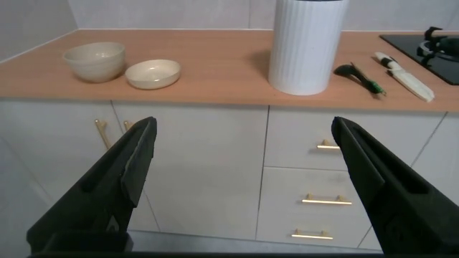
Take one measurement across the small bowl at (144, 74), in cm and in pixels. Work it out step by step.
True size ≈ 12.2 cm
Edges: (125, 74), (180, 74)
Size in pixels = 180 - 125 = 55 px
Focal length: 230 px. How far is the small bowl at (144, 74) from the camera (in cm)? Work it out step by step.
Distance from the camera = focal length × true size / size in pixels = 230 × 12.2 / 55 = 51.0 cm
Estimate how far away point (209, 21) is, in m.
0.861
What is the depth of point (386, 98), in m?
0.456
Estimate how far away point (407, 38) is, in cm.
73.4
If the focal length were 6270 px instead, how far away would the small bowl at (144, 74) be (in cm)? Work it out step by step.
Distance from the camera = focal length × true size / size in pixels = 6270 × 12.2 / 55 = 1390.8 cm
